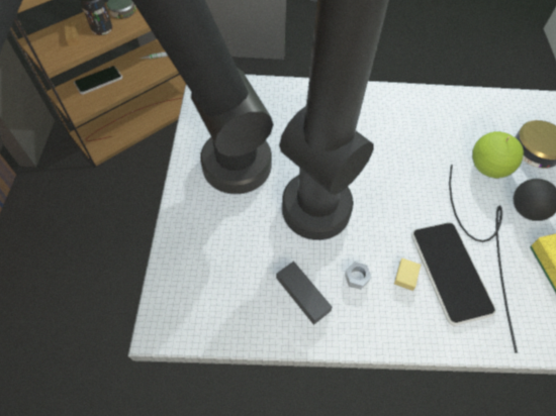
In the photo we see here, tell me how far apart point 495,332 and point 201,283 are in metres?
0.41

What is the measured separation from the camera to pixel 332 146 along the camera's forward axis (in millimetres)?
543

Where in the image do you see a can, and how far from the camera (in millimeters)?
(543,143), 761 millimeters

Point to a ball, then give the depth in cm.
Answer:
(537, 199), 67.8 cm

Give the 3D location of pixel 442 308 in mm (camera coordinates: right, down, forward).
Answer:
(229, 139, 651)

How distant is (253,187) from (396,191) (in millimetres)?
231

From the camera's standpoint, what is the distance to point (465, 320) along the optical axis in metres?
0.64

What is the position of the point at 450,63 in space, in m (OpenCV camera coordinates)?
(0.798, -0.671, 2.108)

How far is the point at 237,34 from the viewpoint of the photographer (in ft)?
6.53

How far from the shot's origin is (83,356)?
4.741ft

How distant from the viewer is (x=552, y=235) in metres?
0.68

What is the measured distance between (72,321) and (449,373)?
1.16 meters

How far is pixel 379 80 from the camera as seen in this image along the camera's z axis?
80.47 inches

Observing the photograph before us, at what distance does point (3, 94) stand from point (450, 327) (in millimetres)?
1535

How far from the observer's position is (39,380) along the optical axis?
55.60 inches

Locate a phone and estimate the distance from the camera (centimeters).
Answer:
(453,274), 67.2 centimeters

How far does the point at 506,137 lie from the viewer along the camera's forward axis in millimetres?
721
